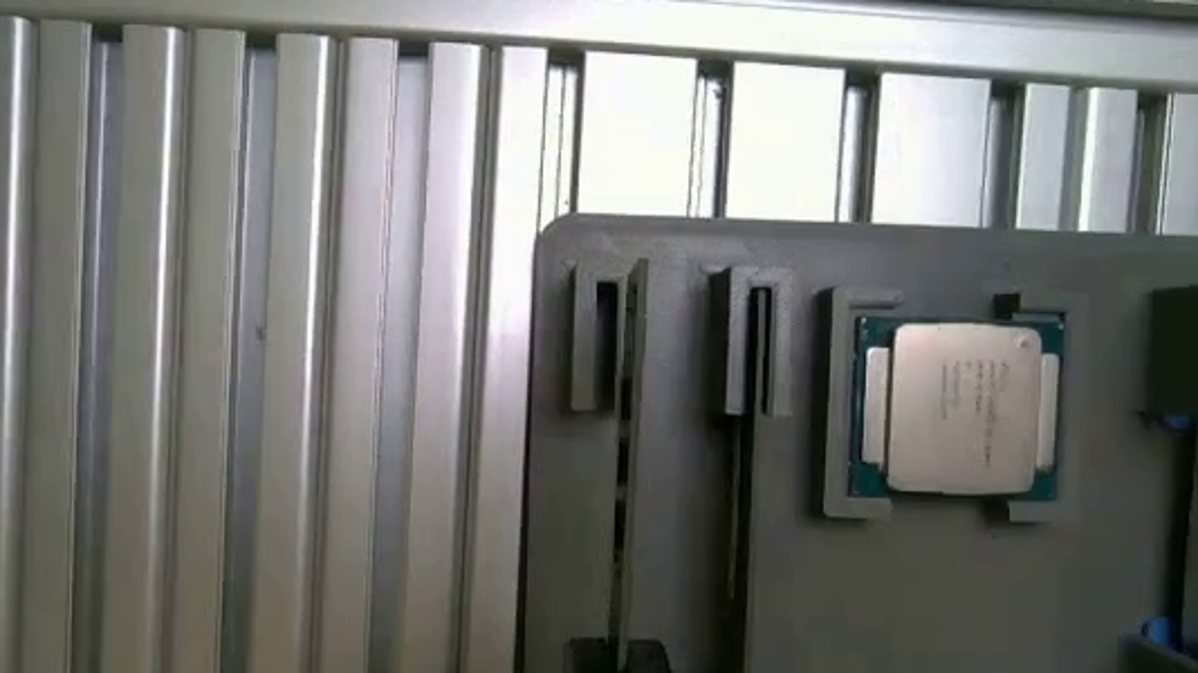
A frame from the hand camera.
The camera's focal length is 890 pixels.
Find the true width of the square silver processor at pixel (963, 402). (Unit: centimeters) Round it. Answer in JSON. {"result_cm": 4}
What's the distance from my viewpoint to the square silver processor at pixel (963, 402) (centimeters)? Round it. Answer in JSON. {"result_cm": 22}
